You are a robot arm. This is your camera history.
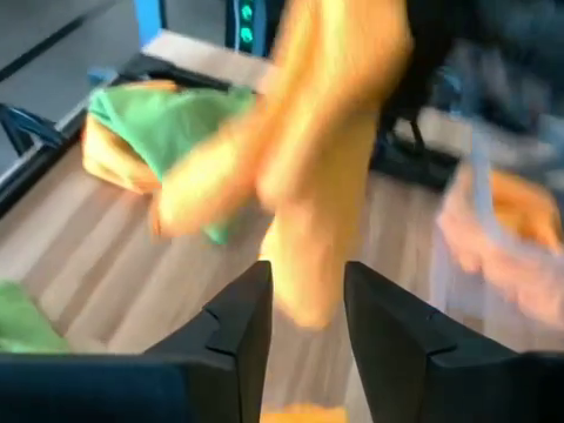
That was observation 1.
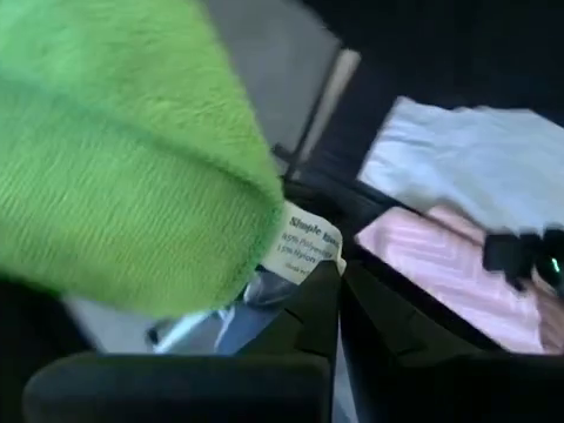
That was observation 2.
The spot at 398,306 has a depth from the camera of 7 centimeters.
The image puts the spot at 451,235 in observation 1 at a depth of 41 centimeters.
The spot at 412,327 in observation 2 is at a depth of 7 centimeters.
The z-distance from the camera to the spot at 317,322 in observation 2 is 7 centimeters.
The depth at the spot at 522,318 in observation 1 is 42 centimeters.
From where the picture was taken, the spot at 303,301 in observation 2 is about 8 centimeters away.
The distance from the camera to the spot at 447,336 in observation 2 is 6 centimeters.
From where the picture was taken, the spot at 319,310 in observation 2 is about 7 centimeters away.
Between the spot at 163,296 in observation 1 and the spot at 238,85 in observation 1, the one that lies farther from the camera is the spot at 238,85 in observation 1.
